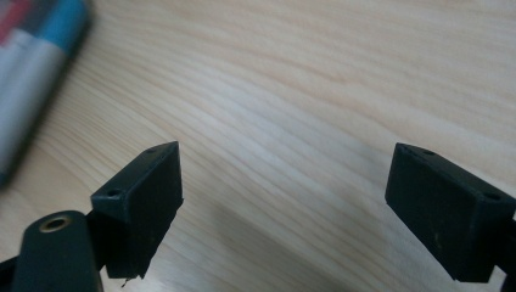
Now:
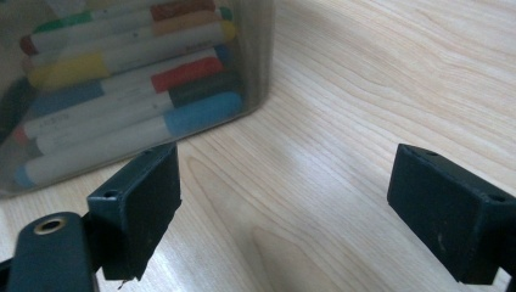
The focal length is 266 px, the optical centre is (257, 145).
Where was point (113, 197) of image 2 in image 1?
on the gripper
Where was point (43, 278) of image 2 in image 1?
on the gripper
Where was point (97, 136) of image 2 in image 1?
out of view
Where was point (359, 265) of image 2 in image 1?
[87, 147]
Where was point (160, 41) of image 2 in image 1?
out of view
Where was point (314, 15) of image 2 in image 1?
out of view
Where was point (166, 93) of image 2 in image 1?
out of view
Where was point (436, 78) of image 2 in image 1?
out of view
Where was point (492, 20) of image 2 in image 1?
out of view
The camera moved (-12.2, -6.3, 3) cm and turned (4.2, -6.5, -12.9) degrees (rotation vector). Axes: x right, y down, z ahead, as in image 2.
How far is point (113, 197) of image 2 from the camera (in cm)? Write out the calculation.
Same point in image 1: it moves with the camera, so can't triangulate
Depth ≈ 6.2 cm
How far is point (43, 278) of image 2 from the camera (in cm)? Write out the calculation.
Same point in image 1: it moves with the camera, so can't triangulate
Depth ≈ 4.7 cm
